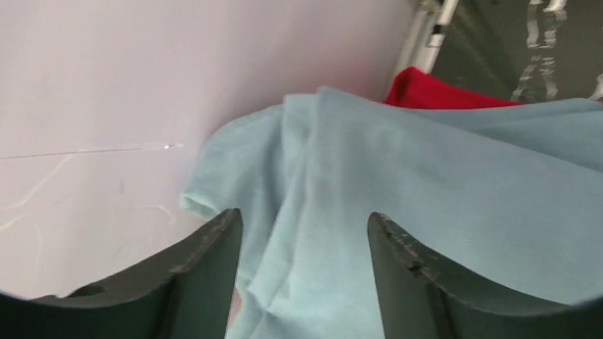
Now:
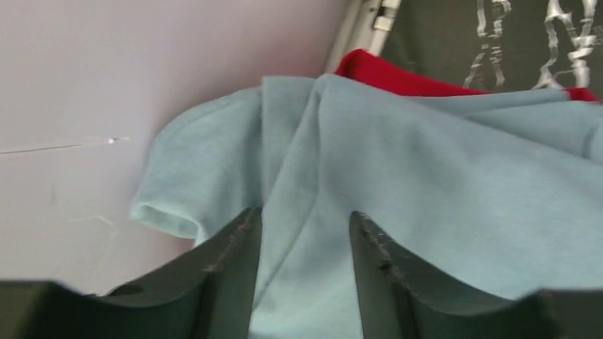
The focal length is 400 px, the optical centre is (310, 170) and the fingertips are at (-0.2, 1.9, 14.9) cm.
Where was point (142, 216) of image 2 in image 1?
[189, 207]
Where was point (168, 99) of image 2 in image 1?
[223, 107]
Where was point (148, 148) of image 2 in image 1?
[200, 151]
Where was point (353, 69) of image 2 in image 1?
[407, 86]
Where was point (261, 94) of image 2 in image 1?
[282, 110]
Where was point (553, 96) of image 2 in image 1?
[586, 107]
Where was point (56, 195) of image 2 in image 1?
[124, 187]
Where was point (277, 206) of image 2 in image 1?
[292, 206]
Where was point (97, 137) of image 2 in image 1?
[155, 142]
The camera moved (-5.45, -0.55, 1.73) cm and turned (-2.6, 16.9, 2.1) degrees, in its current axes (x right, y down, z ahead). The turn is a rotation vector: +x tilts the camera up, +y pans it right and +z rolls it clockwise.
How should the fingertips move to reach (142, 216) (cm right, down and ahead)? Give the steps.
Same point in image 1: (189, 207)
Lens distortion: small
Corrected for the turn = (189, 207) rotated by (2.6, -16.9, -2.1) degrees = (45, 200)
Parallax in x = 45 - 142 = -97 px
Pixels from centre = 45 - 310 = -265 px
Depth = (focal length * move right - pixels from centre * move ahead) / parallax = (400 * (-5.45) - (-265) * 1.73) / (-97) = (-2180 - (-458.45)) / (-97) = -1721.55 / (-97) = 17.7 cm
Right of the camera = (x - centre x) * depth / focal length = (142 - 310) * 17.7 / 400 = -7.4 cm
Down from the camera = (y - centre y) * depth / focal length = (216 - 170) * 17.7 / 400 = 2.0 cm
From the fingertips = (right, down, depth) - fingertips = (-7.4, 2.0, 17.7) - (-0.2, 1.9, 14.9) = (-7.2, 0.1, 2.8) cm
Between the fingers? no
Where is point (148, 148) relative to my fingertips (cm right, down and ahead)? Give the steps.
Same point in image 1: (200, 151)
Lens distortion: small
Corrected for the turn = (200, 151) rotated by (2.6, -16.9, -2.1) degrees = (56, 136)
Parallax in x = 56 - 148 = -92 px
Pixels from centre = 56 - 310 = -254 px
Depth = (focal length * move right - pixels from centre * move ahead) / parallax = (400 * (-5.45) - (-254) * 1.73) / (-92) = (-2180 - (-439.42)) / (-92) = -1740.58 / (-92) = 18.9 cm
Right of the camera = (x - centre x) * depth / focal length = (148 - 310) * 18.9 / 400 = -7.7 cm
Down from the camera = (y - centre y) * depth / focal length = (148 - 170) * 18.9 / 400 = -1.0 cm
From the fingertips = (right, down, depth) - fingertips = (-7.7, -1.0, 18.9) - (-0.2, 1.9, 14.9) = (-7.5, -2.9, 4.0) cm
Between the fingers? no
